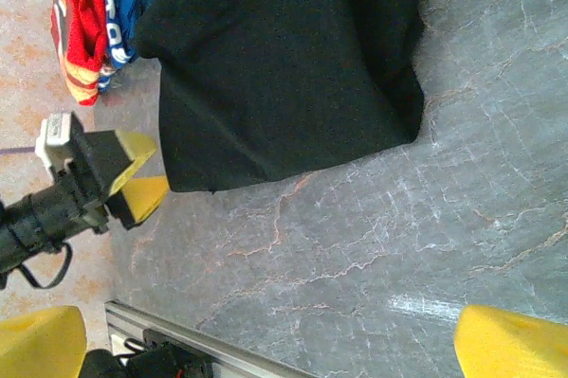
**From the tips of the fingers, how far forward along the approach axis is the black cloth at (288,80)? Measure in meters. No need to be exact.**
0.23

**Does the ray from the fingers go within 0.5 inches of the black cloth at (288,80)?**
Nope

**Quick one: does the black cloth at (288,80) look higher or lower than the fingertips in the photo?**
Higher

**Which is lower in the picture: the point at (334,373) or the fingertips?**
The point at (334,373)

